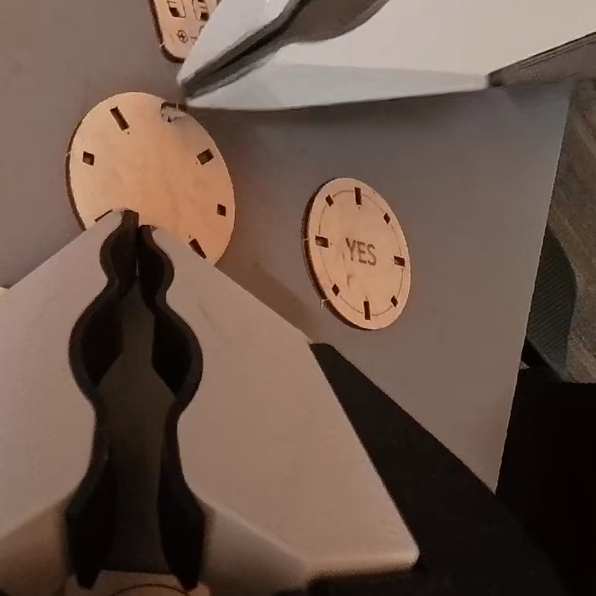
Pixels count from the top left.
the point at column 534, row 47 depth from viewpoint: 133 mm
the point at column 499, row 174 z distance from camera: 304 mm
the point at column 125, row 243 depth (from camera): 121 mm
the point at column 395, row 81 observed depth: 135 mm
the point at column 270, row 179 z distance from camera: 192 mm
